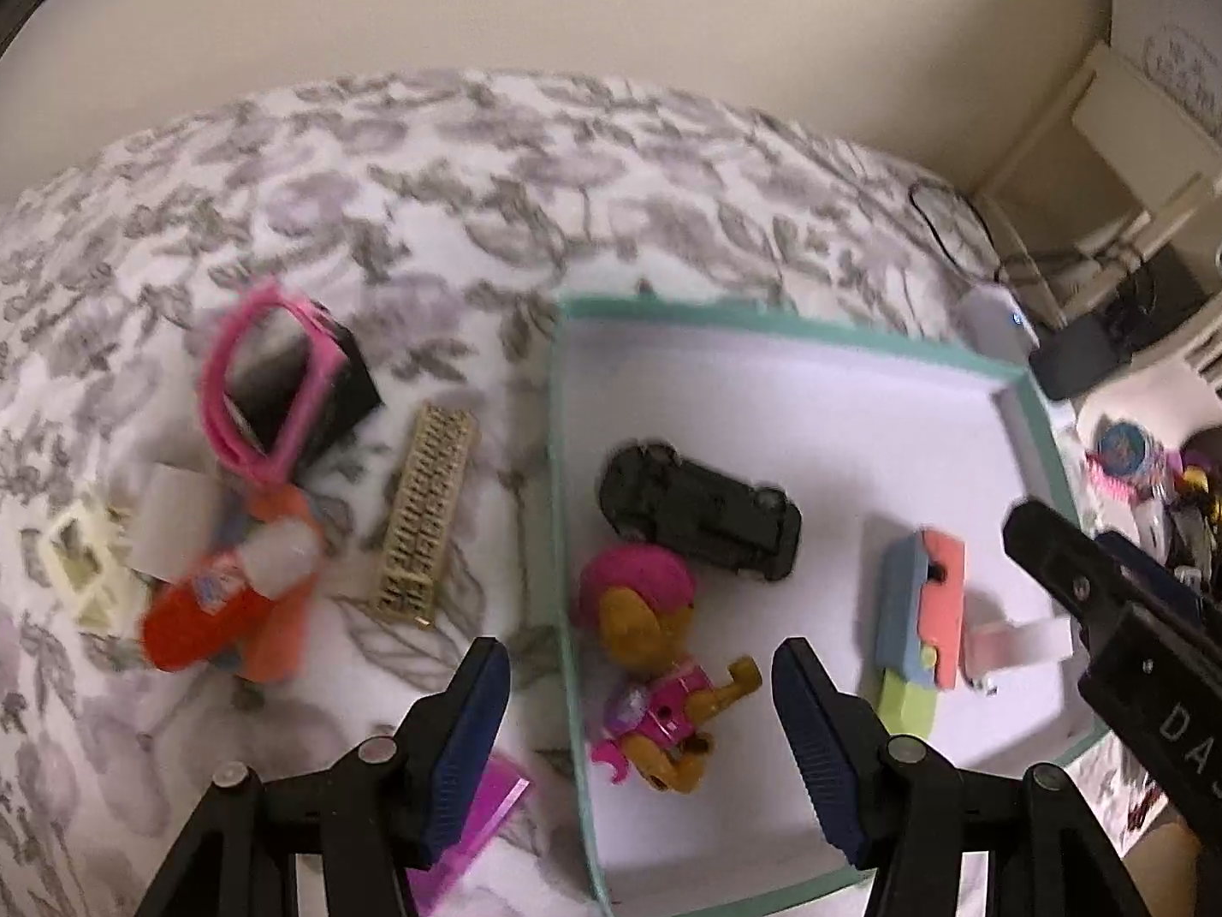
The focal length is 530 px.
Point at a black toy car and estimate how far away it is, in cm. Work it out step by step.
Position in the image: (670, 502)
Edges: (601, 478), (798, 536)
Span in the image = √((798 - 601)² + (536 - 478)²) = 205 px
Actual span ≈ 7.4 cm
Depth = focal length × actual span / span in the image = 530 × 7.4 / 205 = 19.1 cm
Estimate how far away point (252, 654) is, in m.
0.14
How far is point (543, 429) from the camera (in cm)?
20.9
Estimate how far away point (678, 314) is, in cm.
21.3
